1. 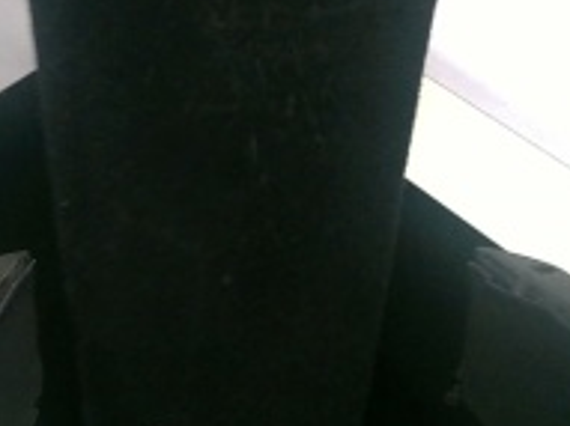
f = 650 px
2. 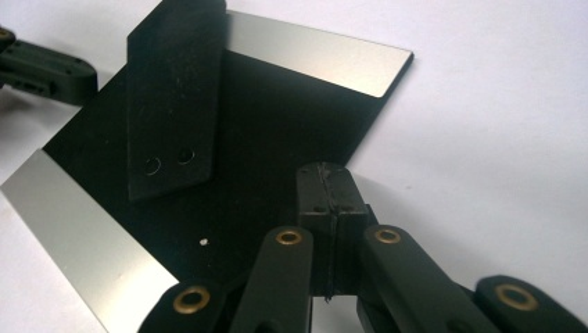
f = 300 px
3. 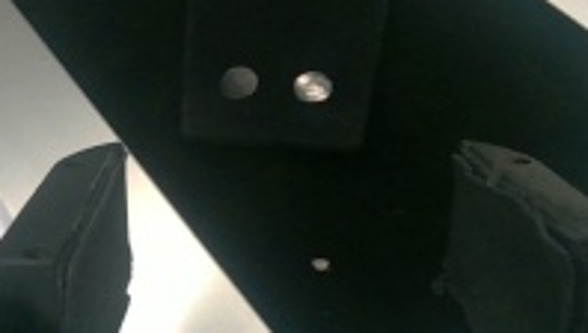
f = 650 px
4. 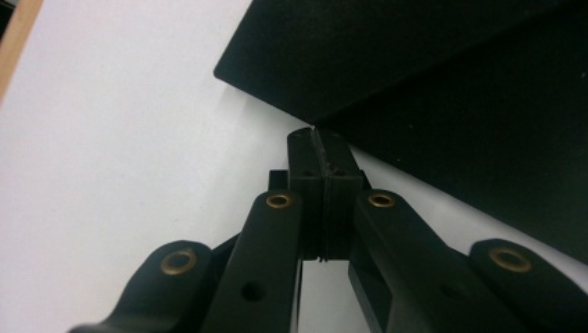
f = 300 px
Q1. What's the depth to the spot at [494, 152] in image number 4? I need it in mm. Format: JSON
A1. {"estimate_mm": 79}

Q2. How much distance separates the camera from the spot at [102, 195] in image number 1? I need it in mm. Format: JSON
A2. {"estimate_mm": 73}

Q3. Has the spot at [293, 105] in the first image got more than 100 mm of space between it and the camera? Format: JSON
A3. {"estimate": false}

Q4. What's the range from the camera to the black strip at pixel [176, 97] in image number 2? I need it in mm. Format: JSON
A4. {"estimate_mm": 141}

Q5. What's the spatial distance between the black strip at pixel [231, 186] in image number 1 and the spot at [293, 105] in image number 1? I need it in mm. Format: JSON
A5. {"estimate_mm": 11}

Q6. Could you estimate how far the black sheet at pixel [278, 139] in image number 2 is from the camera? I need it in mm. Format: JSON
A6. {"estimate_mm": 113}

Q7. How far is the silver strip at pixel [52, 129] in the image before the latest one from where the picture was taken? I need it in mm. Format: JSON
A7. {"estimate_mm": 149}

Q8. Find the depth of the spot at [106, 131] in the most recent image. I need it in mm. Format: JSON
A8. {"estimate_mm": 164}

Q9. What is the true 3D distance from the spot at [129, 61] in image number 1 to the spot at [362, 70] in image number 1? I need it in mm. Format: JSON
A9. {"estimate_mm": 25}

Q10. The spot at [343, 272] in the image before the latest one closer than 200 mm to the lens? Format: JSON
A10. {"estimate": true}

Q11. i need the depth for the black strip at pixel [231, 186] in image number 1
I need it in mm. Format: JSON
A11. {"estimate_mm": 75}

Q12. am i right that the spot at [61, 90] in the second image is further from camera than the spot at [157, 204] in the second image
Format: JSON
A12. {"estimate": true}

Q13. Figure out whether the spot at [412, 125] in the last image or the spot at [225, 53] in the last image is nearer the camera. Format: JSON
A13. {"estimate": "spot at [412, 125] in the last image"}

